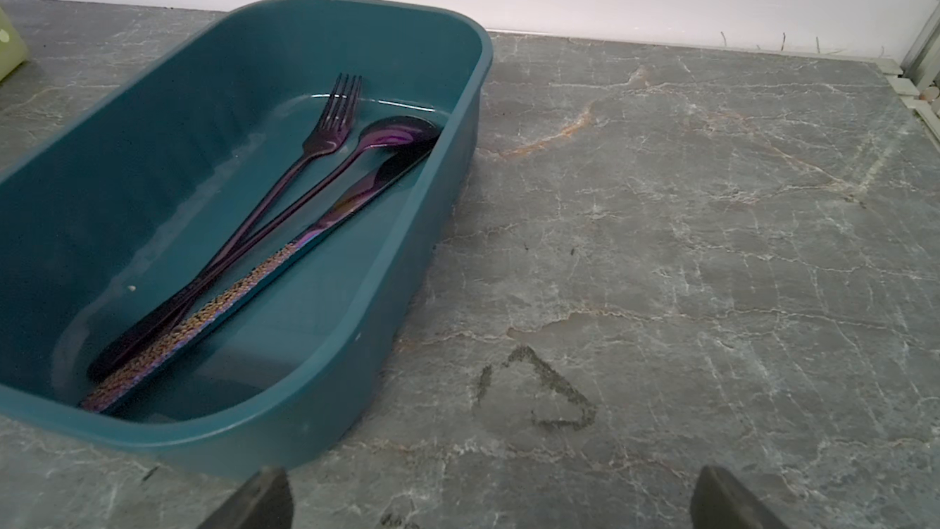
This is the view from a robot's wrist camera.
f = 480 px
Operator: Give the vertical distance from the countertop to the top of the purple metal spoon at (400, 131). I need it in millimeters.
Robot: 17
